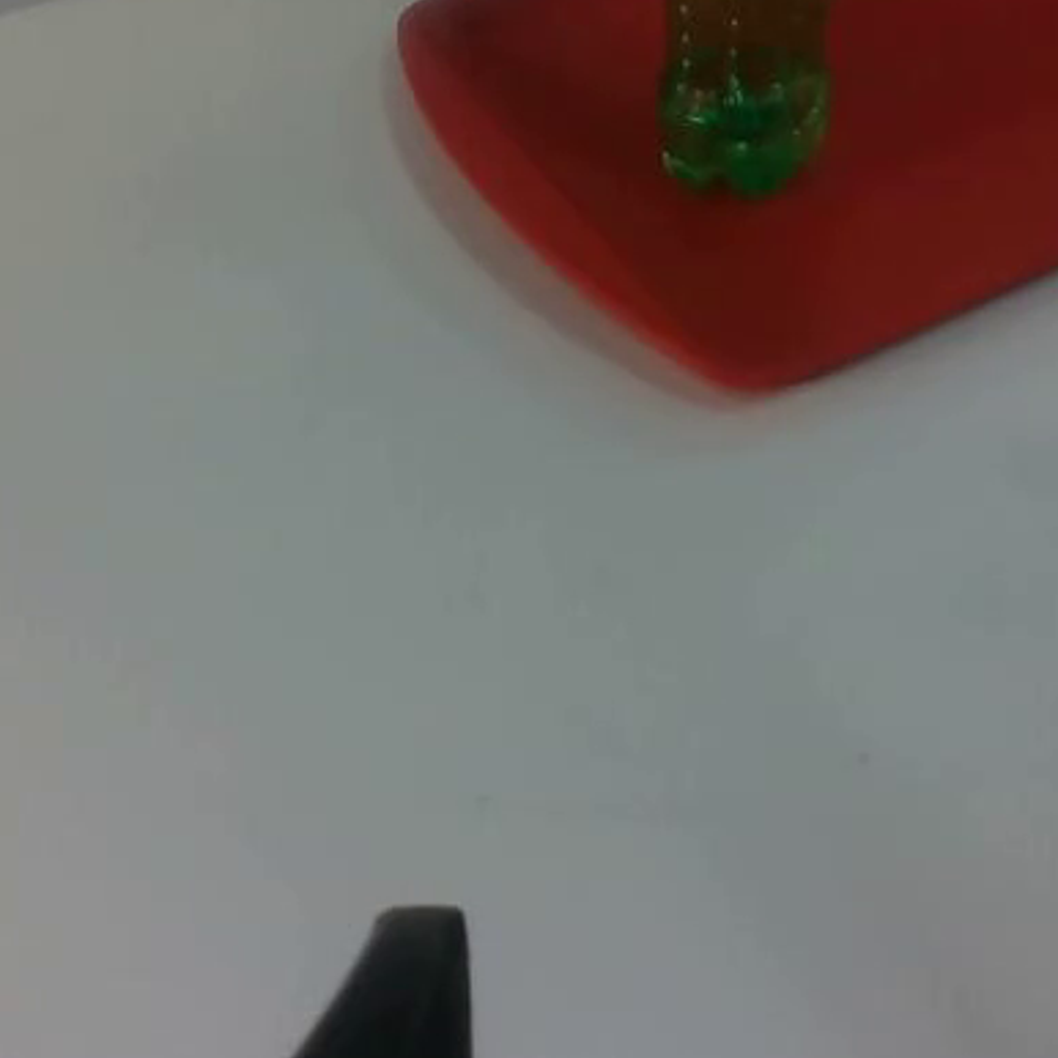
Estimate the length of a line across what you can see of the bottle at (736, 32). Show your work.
Physical span: about 5.2 cm
Edge pixels: (670, 32), (823, 32)
Span in the image = 823 - 670 = 153 px
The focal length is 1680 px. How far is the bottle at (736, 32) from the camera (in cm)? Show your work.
Depth = focal length * physical span / span in the image = 1680 * 5.2 / 153 = 57.1 cm
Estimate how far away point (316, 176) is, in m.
0.64
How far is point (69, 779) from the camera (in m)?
0.47
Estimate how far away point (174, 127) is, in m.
0.66
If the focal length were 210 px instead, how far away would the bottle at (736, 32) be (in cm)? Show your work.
Depth = focal length * physical span / span in the image = 210 * 5.2 / 153 = 7.1 cm
